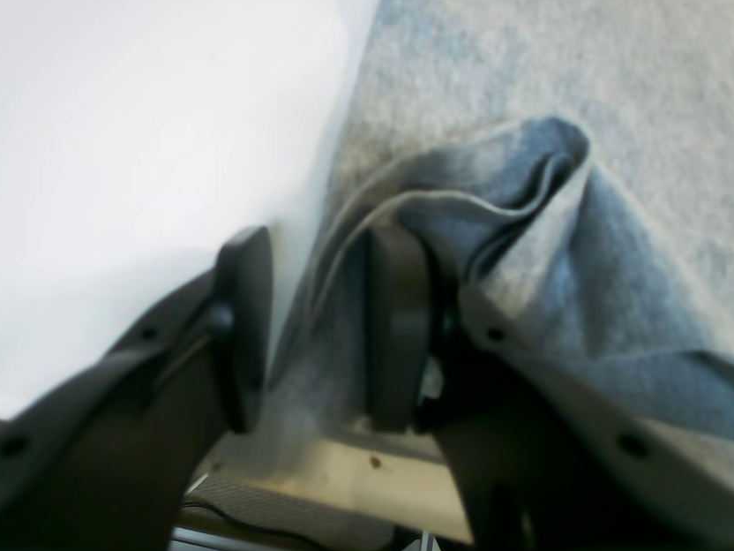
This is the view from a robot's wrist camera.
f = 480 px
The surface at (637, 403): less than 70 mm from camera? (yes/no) No.
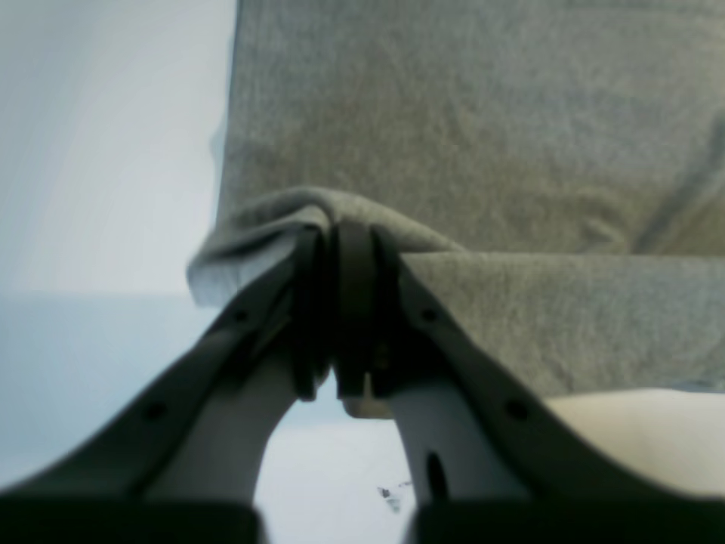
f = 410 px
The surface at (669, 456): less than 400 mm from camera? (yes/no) Yes.
